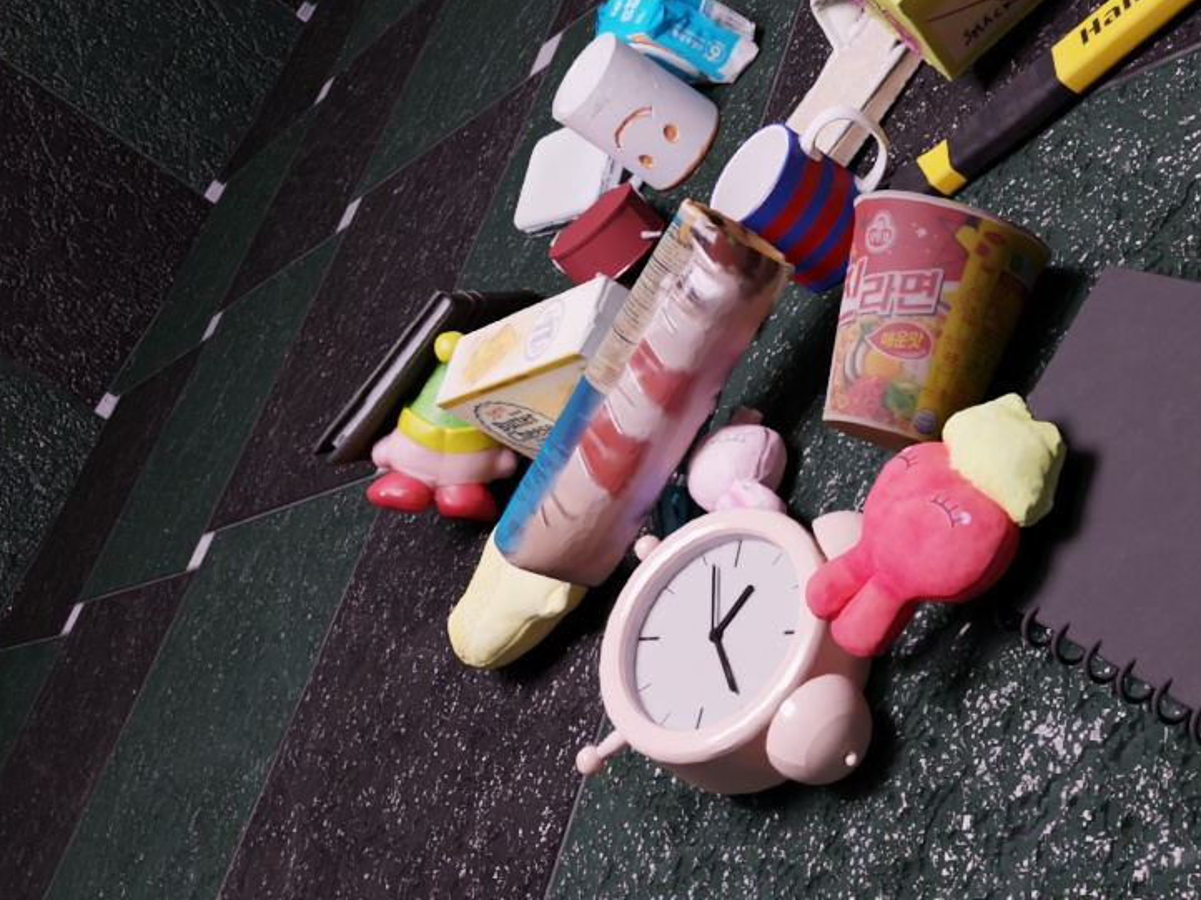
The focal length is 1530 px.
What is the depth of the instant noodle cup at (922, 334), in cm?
74.4
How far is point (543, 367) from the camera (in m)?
0.998
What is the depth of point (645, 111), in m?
1.152
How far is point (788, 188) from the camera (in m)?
0.881
